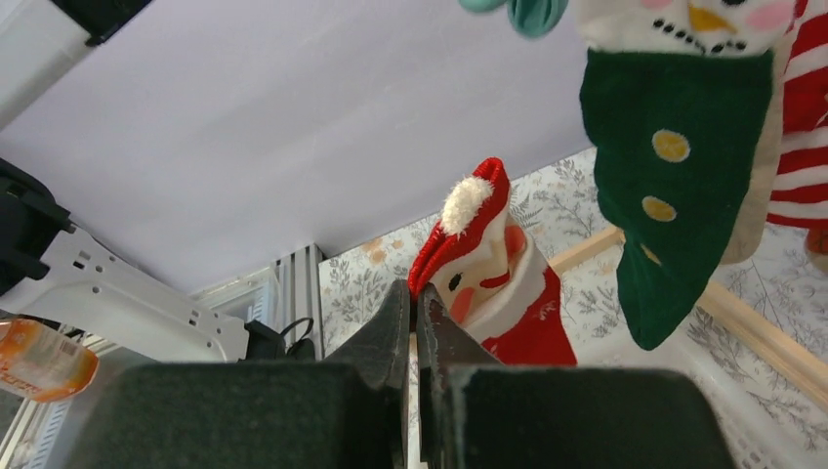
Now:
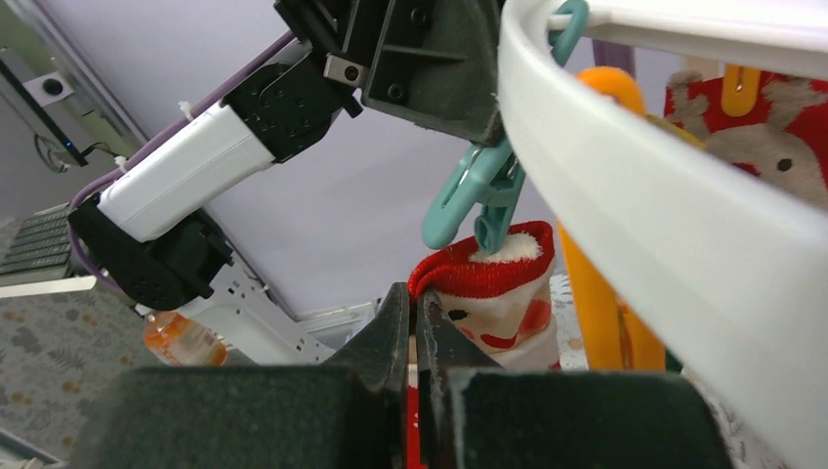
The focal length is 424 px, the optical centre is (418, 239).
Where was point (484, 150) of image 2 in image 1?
moved
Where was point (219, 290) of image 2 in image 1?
[58, 266]
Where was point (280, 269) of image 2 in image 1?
[150, 245]
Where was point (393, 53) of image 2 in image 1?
out of view
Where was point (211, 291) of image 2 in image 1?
[45, 269]
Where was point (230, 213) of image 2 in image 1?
[64, 184]
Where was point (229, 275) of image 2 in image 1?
[71, 244]
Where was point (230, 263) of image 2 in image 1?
[70, 229]
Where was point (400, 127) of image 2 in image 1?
[271, 48]
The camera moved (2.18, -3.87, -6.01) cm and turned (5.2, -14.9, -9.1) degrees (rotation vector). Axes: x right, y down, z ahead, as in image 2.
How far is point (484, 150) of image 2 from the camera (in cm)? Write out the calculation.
Same point in image 1: it moved, so can't triangulate
Depth: about 14.4 cm
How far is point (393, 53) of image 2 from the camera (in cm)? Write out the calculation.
Same point in image 1: out of view, so can't triangulate
Depth: about 17.8 cm
